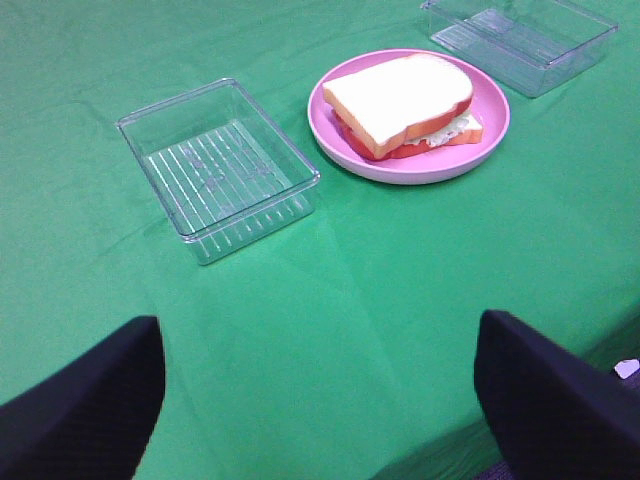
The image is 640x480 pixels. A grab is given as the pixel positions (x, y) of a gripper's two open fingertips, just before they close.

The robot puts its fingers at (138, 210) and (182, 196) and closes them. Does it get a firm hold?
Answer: Yes

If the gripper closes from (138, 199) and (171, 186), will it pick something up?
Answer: Yes

